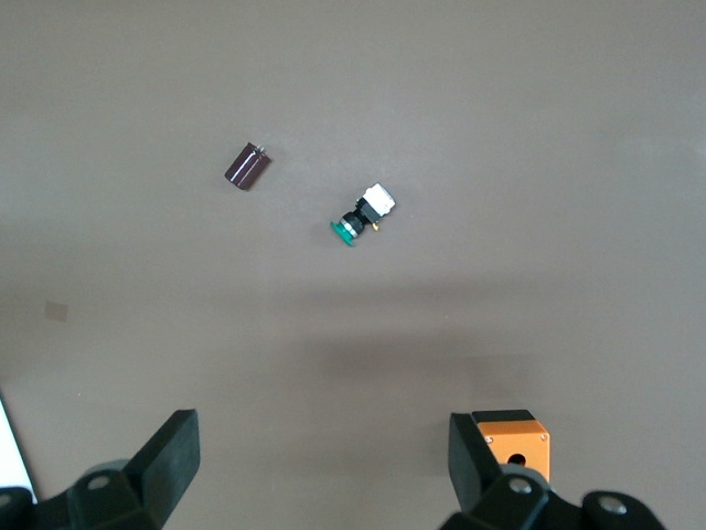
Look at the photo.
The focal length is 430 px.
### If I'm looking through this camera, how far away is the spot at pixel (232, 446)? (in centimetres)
57.4 cm.

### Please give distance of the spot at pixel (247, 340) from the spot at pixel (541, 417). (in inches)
Best guess: 15.7 in.

